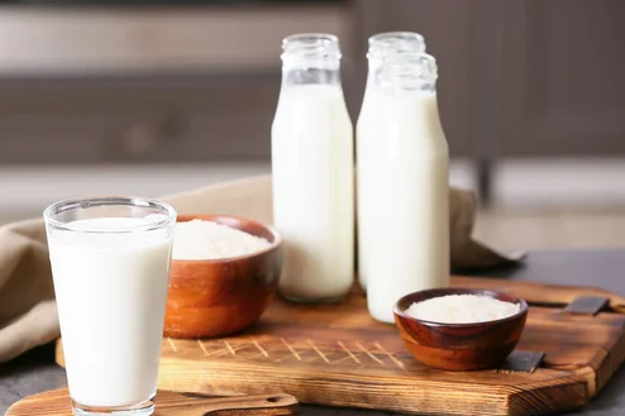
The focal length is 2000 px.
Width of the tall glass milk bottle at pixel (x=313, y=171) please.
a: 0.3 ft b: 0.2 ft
b: 0.2 ft

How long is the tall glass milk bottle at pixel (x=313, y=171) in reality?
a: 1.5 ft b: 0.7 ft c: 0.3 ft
b: 0.7 ft

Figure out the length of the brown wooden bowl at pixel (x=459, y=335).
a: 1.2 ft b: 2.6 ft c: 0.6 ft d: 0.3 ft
d: 0.3 ft

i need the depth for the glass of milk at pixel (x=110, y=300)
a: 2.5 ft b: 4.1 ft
b: 4.1 ft

